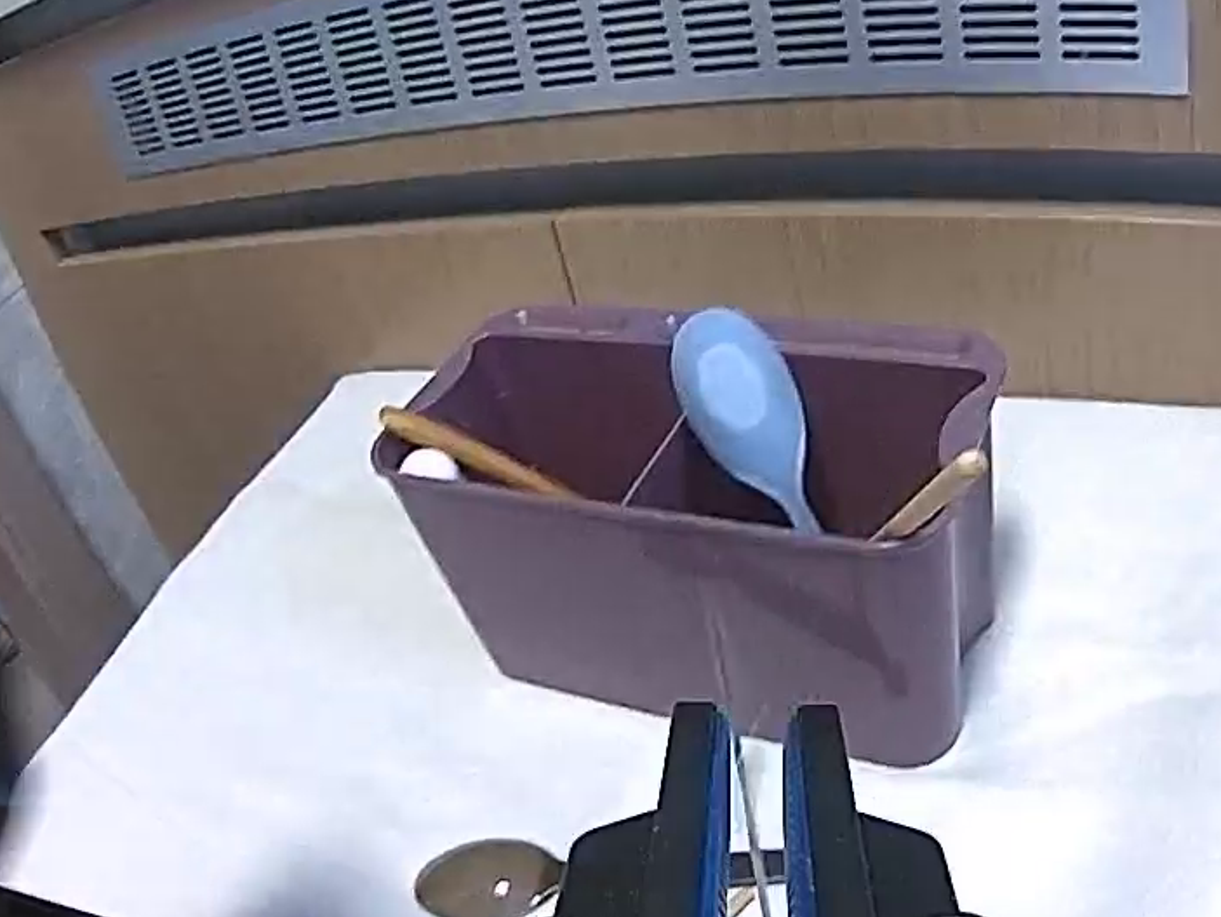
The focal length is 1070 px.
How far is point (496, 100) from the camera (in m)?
0.47
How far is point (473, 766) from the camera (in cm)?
35.8
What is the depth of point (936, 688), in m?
0.31
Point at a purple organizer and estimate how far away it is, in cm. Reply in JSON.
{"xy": [658, 590], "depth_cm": 31.0}
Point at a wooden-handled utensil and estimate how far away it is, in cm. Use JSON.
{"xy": [967, 463], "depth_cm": 27.1}
